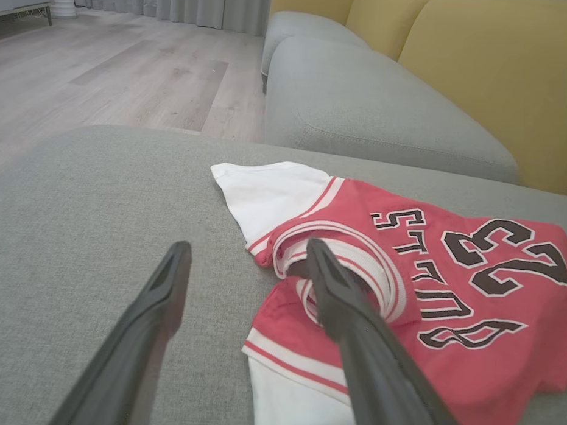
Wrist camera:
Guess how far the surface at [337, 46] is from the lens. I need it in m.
1.348 meters

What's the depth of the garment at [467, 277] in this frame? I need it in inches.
10.3 inches

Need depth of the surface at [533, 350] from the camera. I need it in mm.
198 millimeters

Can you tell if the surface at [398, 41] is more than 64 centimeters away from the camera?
yes

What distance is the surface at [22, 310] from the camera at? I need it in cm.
18.1 centimeters

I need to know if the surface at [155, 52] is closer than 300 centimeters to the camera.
yes

